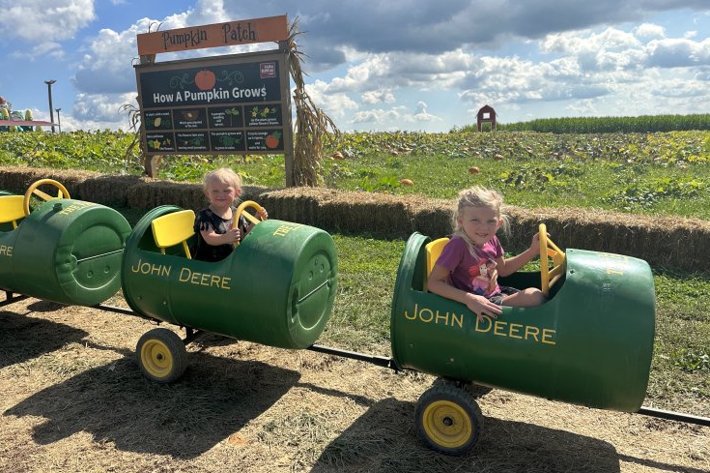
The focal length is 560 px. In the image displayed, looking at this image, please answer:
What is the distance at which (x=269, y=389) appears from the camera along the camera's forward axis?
4.39 m

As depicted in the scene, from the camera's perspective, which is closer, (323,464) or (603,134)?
(323,464)

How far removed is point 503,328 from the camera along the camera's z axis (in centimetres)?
332

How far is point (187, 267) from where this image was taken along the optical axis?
4.21 metres

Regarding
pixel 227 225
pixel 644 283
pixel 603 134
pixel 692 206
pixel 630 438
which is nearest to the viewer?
pixel 644 283

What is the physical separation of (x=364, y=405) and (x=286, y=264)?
1234mm

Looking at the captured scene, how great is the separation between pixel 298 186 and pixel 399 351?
799 centimetres

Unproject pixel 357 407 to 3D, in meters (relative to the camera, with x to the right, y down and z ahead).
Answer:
(0.02, 1.27, 4.12)

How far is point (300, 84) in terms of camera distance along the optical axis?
10811mm

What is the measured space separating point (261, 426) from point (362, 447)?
75 cm

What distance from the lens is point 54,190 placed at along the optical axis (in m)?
12.6

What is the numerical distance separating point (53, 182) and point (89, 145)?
15.0m

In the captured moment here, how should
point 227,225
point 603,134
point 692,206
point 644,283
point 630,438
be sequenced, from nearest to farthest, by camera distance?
point 644,283
point 630,438
point 227,225
point 692,206
point 603,134

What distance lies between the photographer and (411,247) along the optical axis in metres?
3.63

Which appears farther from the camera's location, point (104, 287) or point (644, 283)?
point (104, 287)

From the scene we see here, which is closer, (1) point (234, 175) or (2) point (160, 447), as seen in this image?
(2) point (160, 447)

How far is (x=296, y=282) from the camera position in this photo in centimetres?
396

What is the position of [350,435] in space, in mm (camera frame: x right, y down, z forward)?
(-33, 1351, 3754)

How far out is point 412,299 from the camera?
348 cm

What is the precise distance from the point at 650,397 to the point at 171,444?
11.6 ft

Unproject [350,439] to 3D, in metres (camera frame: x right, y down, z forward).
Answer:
(-0.03, 1.36, 3.71)

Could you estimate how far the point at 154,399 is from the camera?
4.19 meters

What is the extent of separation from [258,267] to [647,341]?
97.6 inches
